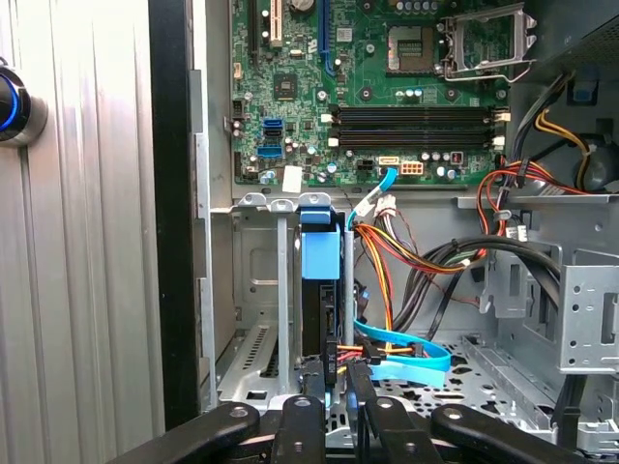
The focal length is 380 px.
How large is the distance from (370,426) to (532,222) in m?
0.263

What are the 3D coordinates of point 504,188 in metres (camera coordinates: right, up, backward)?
(0.170, 0.043, -0.332)

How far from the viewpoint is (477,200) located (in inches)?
13.29

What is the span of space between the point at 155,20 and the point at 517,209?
0.300m

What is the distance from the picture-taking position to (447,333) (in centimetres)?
37.3

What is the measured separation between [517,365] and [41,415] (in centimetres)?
47.0

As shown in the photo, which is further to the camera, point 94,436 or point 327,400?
point 94,436

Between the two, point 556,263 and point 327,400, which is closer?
point 327,400

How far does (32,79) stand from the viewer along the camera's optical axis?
36.6cm

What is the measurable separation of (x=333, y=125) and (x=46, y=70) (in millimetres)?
283

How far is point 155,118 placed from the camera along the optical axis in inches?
7.59

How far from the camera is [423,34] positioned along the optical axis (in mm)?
335

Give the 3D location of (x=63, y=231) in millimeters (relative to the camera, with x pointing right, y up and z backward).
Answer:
(-247, 5, -381)

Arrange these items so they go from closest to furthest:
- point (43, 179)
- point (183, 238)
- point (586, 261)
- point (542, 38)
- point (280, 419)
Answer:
point (280, 419)
point (183, 238)
point (586, 261)
point (542, 38)
point (43, 179)

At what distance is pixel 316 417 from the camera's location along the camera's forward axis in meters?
0.105

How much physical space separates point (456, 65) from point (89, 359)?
456mm

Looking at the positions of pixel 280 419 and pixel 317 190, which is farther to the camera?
pixel 317 190

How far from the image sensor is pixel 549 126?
29.9cm

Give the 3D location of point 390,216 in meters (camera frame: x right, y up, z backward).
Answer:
(0.074, 0.019, -0.352)

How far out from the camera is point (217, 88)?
310mm

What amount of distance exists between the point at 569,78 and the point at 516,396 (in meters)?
0.264

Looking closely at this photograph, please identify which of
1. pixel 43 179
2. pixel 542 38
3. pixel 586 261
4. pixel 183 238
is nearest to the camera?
pixel 183 238

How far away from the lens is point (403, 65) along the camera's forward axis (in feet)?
1.112
